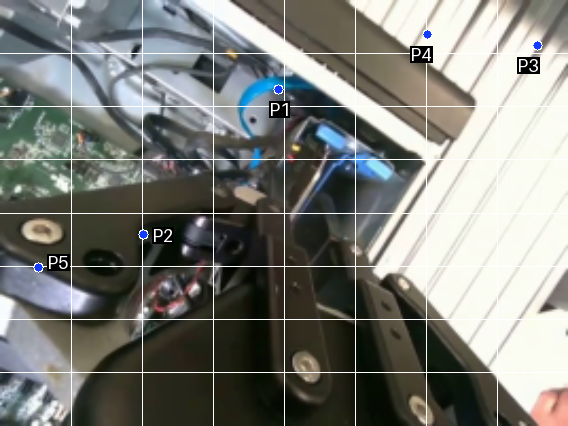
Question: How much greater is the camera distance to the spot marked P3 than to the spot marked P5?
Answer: 29.5 centimeters

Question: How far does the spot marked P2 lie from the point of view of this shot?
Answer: 8.5 centimeters

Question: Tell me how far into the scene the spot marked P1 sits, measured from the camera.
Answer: 19.0 centimeters

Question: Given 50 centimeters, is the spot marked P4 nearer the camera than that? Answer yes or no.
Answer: yes

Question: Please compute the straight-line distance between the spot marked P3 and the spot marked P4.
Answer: 11.6 centimeters

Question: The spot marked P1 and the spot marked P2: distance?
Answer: 13.1 centimeters

